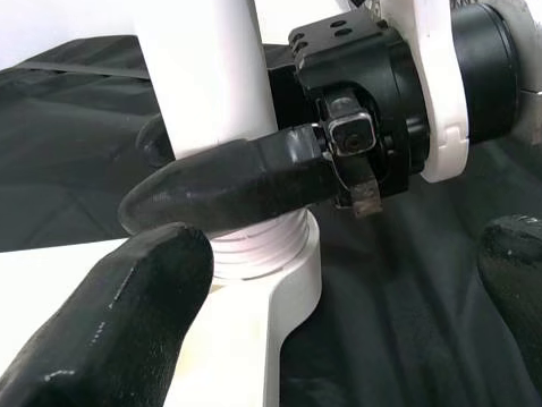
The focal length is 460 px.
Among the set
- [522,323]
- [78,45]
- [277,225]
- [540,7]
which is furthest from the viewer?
[78,45]

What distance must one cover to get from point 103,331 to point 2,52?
62.9 centimetres

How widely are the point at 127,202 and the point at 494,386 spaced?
14.8 centimetres

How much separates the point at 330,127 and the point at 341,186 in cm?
2.4

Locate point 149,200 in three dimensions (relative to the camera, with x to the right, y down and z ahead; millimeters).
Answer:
(-42, -1, 163)

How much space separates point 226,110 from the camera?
0.152m

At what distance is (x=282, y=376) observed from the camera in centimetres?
17.8

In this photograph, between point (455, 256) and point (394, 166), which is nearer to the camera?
point (394, 166)

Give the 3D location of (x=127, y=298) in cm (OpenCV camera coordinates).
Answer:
(-2.1, 1.4, 6.9)

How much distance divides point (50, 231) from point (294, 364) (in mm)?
188

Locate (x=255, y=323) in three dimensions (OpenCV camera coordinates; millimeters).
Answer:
(-6, 45, 171)

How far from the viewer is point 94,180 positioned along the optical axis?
33.4cm

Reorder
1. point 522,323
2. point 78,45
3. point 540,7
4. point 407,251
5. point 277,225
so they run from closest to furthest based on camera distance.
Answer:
point 522,323
point 540,7
point 277,225
point 407,251
point 78,45

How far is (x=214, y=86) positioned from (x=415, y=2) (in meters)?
0.066

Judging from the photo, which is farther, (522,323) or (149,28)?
(149,28)

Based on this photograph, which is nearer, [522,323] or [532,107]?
[522,323]

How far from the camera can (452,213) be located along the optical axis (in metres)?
0.236

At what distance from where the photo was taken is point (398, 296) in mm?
197

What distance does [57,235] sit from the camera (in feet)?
0.942

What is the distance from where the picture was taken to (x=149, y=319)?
0.237ft

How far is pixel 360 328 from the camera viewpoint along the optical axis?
7.40 inches

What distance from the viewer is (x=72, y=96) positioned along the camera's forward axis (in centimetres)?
48.3

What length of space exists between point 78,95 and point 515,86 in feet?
1.464
